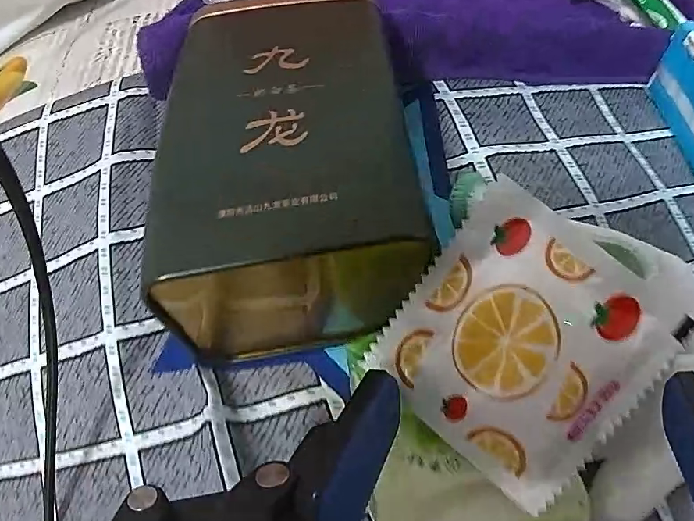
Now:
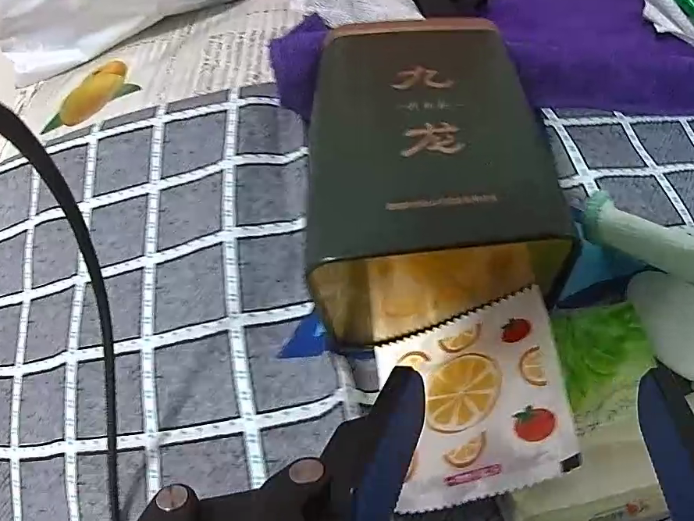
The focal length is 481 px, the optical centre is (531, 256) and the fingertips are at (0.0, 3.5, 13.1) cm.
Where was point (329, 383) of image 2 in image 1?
[199, 399]
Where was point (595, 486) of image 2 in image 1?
[466, 517]
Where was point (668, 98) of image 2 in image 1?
[576, 65]
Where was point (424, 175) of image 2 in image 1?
[262, 173]
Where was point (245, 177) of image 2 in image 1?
[120, 177]
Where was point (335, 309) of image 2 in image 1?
[196, 320]
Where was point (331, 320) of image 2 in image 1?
[189, 333]
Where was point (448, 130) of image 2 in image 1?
[292, 119]
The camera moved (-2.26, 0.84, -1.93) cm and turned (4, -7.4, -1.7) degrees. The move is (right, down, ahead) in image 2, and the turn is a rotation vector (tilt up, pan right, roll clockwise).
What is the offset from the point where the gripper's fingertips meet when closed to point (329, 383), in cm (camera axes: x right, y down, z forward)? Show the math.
Same point in image 1: (199, 399)
Lens distortion: too large to triangulate
Depth by eye ≈ 15.3 cm
Right of the camera ≈ -7.0 cm
Down from the camera ≈ 4.4 cm
Offset = (right, down, depth) - fingertips = (-7.0, 4.4, 15.3) - (0.0, 3.5, 13.1) = (-7.0, 0.9, 2.2) cm
Would the fingertips close on that exact spot? no
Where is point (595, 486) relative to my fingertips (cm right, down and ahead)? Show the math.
Same point in image 1: (466, 517)
Lens distortion: too large to triangulate
Depth by eye ≈ 12.3 cm
Right of the camera ≈ 1.8 cm
Down from the camera ≈ 6.4 cm
Offset = (right, down, depth) - fingertips = (1.8, 6.4, 12.3) - (0.0, 3.5, 13.1) = (1.8, 2.9, -0.8) cm
Would the fingertips close on that exact spot? no
